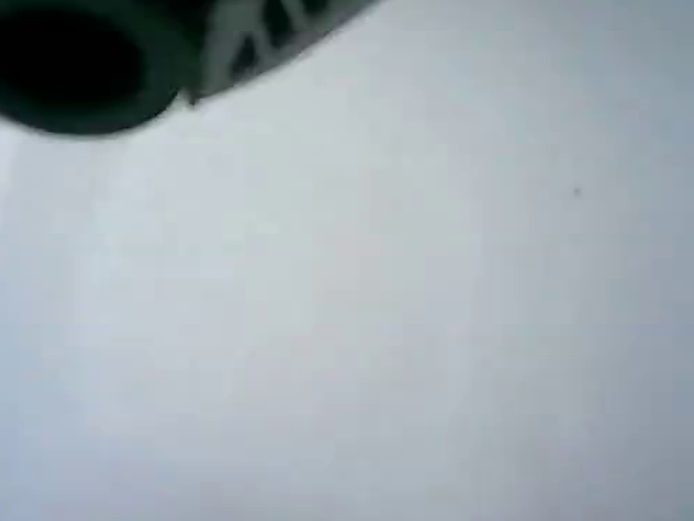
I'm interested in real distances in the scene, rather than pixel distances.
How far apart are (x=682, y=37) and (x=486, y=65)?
0.06 metres

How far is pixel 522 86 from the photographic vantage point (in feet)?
0.66

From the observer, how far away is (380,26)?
7.74 inches

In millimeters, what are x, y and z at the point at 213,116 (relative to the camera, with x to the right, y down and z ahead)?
(-43, -46, 205)

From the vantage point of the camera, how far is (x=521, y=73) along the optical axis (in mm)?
201

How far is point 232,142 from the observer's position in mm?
208

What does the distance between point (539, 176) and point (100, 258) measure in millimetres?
152

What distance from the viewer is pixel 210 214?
215 mm

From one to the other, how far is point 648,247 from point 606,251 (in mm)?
14

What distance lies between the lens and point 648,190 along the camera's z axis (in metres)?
0.21

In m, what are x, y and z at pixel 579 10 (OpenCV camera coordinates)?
(0.069, -0.075, 0.195)

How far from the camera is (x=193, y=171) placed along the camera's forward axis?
210 mm

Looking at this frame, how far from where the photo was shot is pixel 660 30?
0.646 feet

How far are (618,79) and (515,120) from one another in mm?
33
